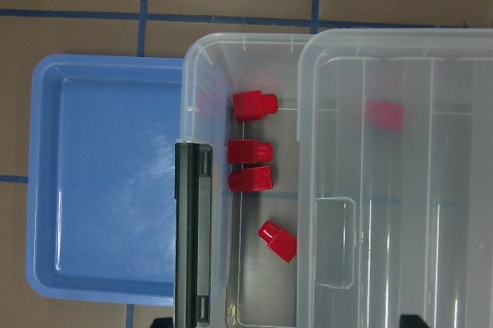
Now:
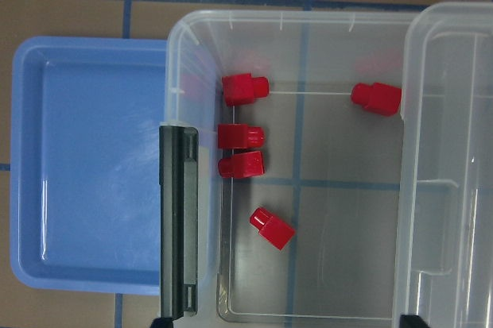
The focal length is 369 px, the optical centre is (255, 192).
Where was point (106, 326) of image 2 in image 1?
out of view
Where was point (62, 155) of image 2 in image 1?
[77, 168]
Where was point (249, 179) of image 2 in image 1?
[258, 193]
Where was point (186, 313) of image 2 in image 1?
[199, 324]
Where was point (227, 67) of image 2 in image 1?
[238, 85]
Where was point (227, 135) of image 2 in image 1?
[238, 150]
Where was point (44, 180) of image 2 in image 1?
[60, 192]
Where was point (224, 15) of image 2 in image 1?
[238, 38]
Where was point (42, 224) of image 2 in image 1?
[56, 235]
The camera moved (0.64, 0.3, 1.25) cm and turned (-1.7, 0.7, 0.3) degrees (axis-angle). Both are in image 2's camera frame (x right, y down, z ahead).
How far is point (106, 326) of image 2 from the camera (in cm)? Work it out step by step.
In image 1: out of view, so can't triangulate
Estimated depth ≈ 51.9 cm
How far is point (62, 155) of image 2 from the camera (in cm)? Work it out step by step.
In image 1: (77, 168)
Lens distortion: small
Corrected for the turn = (77, 168) rotated by (1.7, -0.7, -0.3) degrees = (71, 158)
Parallax in x = 71 - 62 = 9 px, too small to triangulate
Estimated depth ≈ 50.3 cm
